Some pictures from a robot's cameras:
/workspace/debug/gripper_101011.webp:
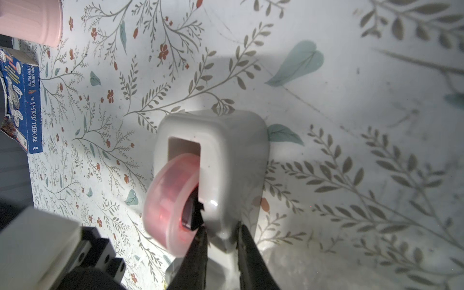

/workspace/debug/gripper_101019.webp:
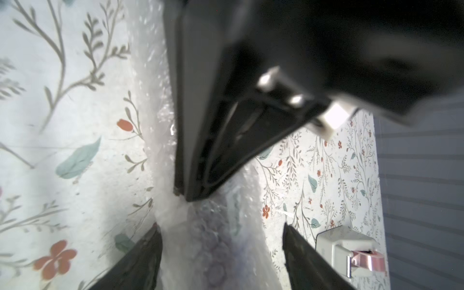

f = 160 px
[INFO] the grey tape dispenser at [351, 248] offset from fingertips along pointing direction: 0.101m
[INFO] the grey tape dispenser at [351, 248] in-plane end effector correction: 0.201m right; 0.169m down
